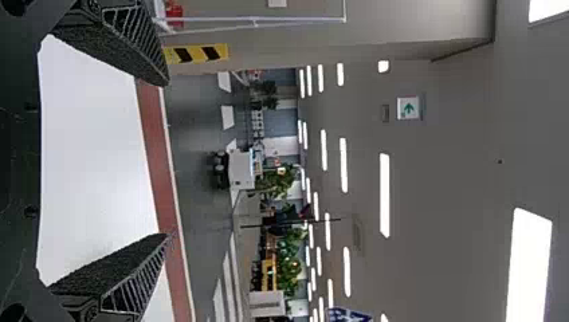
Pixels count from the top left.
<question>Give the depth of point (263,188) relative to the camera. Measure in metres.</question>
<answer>8.934 metres</answer>
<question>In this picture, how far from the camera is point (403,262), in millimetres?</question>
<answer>3954 millimetres</answer>
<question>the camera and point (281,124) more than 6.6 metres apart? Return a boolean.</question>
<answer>True</answer>
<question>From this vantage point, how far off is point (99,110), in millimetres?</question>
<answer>437 millimetres</answer>
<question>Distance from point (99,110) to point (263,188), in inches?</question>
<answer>337.0 inches</answer>
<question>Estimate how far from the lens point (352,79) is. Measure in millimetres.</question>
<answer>5658 millimetres</answer>
